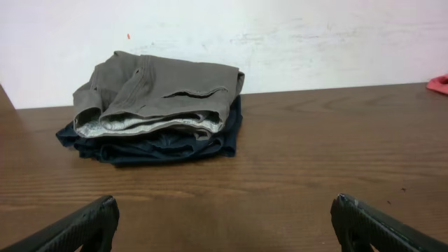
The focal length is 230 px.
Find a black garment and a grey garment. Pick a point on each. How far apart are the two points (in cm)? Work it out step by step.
Black garment: at (165, 145), depth ≈ 35.0 cm
Grey garment: at (148, 93), depth ≈ 42.3 cm
Difference in the image plane ≈ 10.5 cm
Depth difference = 42.3 − 35.0 = 7.3 cm
Total distance = √(difference in the image plane² + depth difference²) = √(10.5² + 7.3²) = 12.8 cm
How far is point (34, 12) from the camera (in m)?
0.498
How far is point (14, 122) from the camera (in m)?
0.555
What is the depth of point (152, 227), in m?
0.284
